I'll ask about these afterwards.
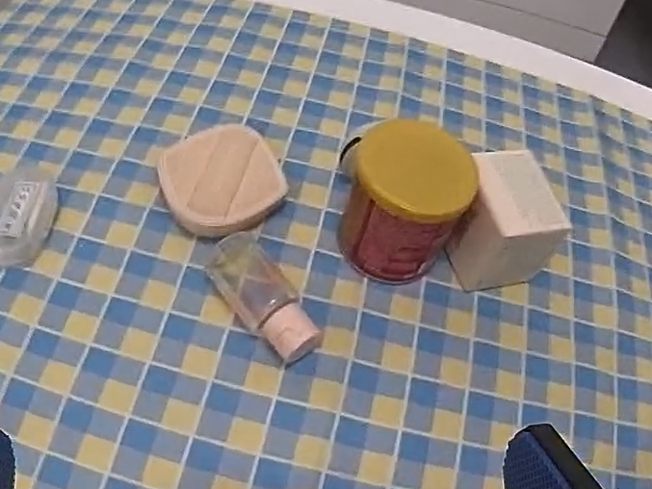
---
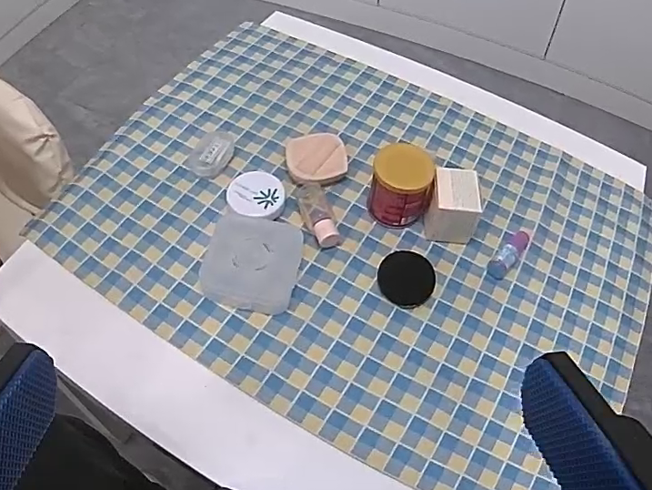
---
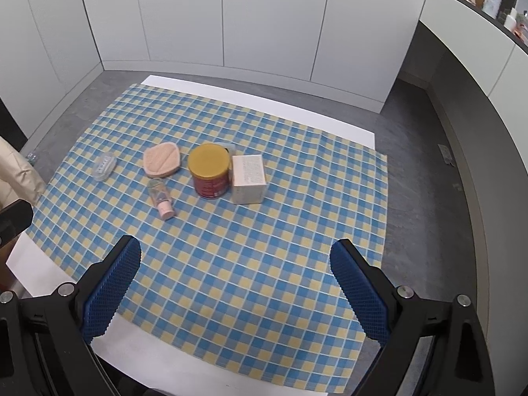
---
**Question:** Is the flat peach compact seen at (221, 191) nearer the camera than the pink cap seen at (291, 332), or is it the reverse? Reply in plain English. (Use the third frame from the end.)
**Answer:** The pink cap, by the look of it.

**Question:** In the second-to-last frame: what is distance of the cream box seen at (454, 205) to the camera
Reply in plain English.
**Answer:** Somewhere near 48.6 cm.

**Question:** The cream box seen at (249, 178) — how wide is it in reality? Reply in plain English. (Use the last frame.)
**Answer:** Around 4.5 cm across.

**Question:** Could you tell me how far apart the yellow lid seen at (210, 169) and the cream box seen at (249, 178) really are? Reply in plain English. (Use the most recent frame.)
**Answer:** Looks like 5.2 cm.

